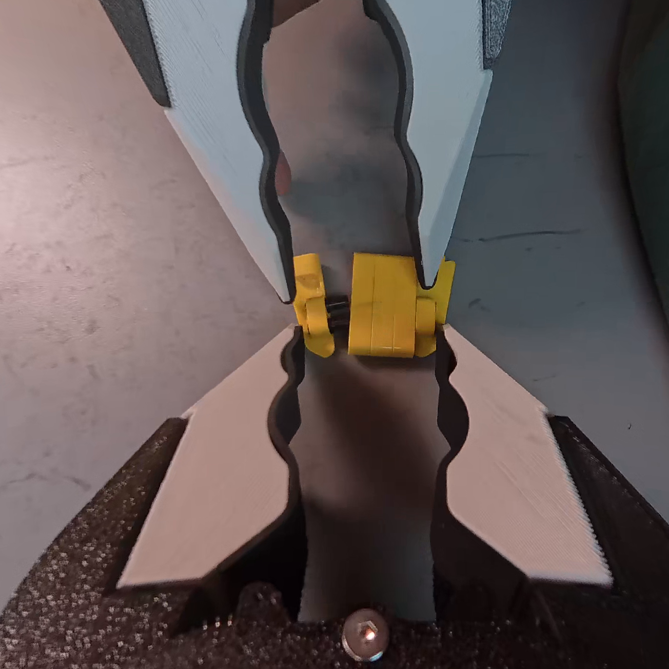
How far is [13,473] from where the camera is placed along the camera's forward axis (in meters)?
0.151

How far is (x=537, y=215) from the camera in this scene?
16.7 centimetres

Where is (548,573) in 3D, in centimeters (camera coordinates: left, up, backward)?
(-3.3, -3.7, -5.7)

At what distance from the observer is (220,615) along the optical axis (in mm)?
64

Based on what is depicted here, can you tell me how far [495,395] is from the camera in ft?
0.317

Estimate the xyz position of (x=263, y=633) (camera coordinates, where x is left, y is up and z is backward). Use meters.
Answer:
(0.009, -0.038, -0.050)

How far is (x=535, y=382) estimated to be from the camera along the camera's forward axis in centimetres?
14.7

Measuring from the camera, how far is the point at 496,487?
72 millimetres

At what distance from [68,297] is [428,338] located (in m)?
0.136

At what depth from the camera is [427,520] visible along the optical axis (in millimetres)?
135

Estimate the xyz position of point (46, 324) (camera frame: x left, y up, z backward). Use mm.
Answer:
(104, 2, -167)

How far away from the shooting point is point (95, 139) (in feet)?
0.624

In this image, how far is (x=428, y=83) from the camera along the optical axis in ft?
0.358
